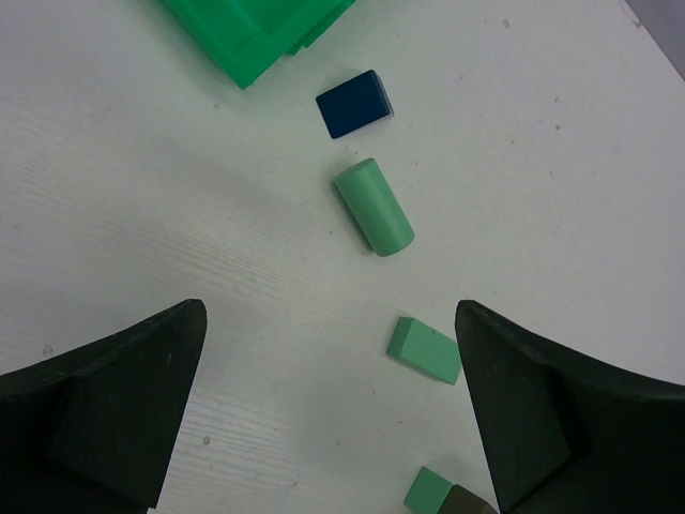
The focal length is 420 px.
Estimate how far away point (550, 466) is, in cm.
8.0
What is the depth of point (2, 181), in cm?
18.5
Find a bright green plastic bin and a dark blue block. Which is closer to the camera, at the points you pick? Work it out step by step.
Bright green plastic bin: at (246, 34), depth ≈ 20.2 cm
Dark blue block: at (355, 104), depth ≈ 26.5 cm
Depths: 20.2 < 26.5
Closer: bright green plastic bin
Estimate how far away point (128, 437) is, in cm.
10.0
